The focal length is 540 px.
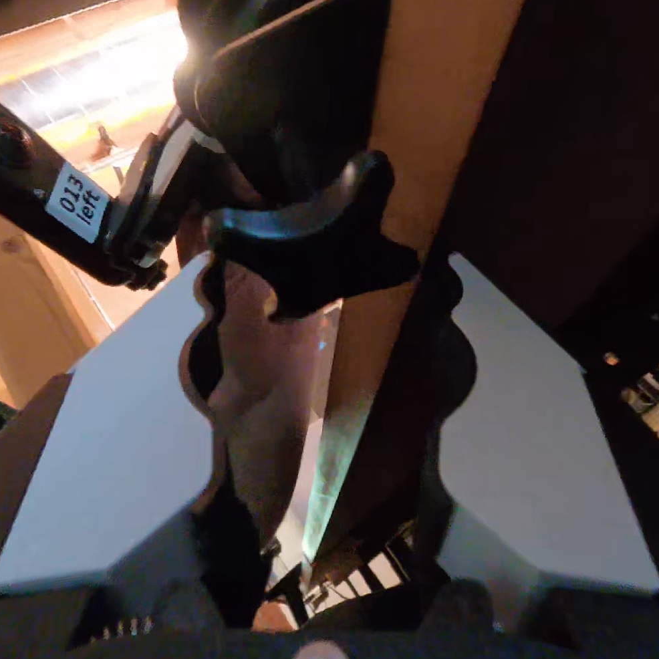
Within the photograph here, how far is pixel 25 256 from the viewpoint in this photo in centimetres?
118.2

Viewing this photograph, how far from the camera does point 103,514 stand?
0.226 feet

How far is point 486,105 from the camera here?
0.104m

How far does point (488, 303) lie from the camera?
0.356 ft

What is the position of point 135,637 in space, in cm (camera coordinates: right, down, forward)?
(-1.9, 2.9, 5.3)

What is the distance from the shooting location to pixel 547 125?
12.3cm

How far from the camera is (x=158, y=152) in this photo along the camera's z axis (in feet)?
0.882

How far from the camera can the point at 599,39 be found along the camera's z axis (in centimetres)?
10.6

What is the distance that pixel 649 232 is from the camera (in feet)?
0.653

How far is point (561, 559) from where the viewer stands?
0.065 m
